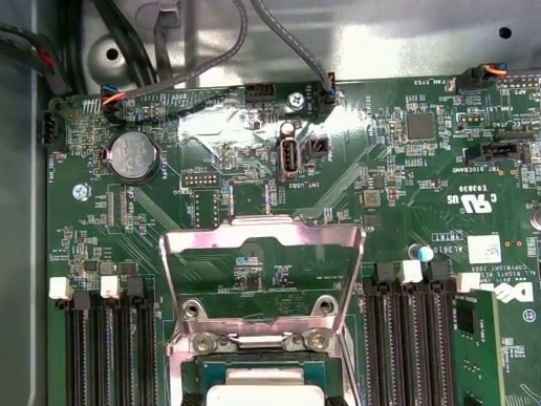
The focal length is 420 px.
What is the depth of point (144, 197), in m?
0.178
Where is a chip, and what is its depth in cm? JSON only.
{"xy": [420, 123], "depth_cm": 17.6}
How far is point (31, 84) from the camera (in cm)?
17.6
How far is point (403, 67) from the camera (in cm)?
19.1
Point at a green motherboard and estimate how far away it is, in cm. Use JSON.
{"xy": [425, 163], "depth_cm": 17.5}
